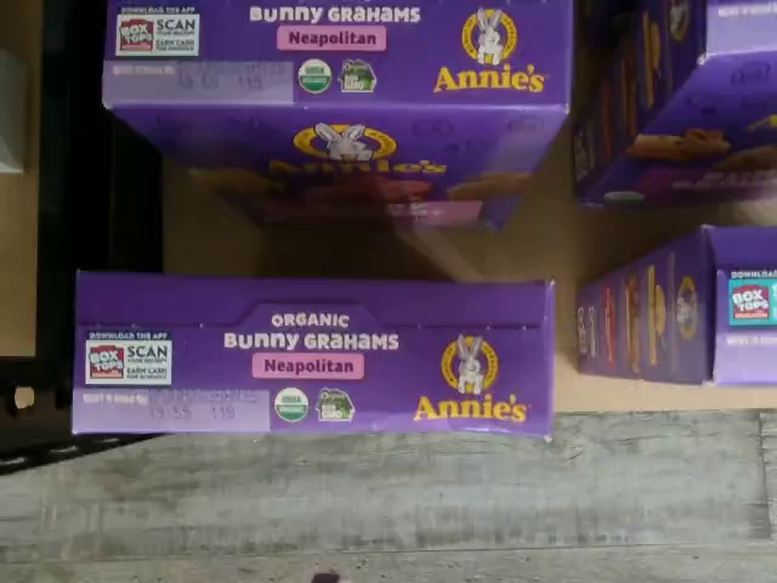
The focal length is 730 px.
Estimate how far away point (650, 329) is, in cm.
26.0
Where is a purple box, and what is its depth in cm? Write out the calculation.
Location: (182, 355)
Opposite edges: (76, 353), (553, 355)
Apparent span = √((553 - 76)² + (355 - 353)²) = 477 px
Real span ≈ 13.5 cm
Distance = focal length · real span / apparent span = 730 · 13.5 / 477 = 20.7 cm
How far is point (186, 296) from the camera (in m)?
0.209
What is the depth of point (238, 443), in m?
0.481
